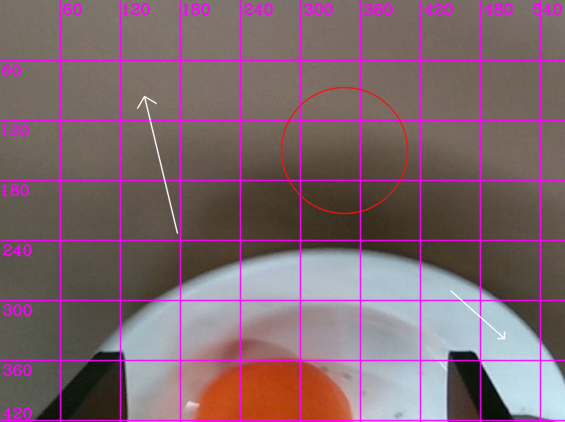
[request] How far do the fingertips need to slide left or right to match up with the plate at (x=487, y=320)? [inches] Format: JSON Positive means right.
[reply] {"right_in": 3.2}
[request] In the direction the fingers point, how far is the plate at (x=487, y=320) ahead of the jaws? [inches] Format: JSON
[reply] {"result_in": 2.6}
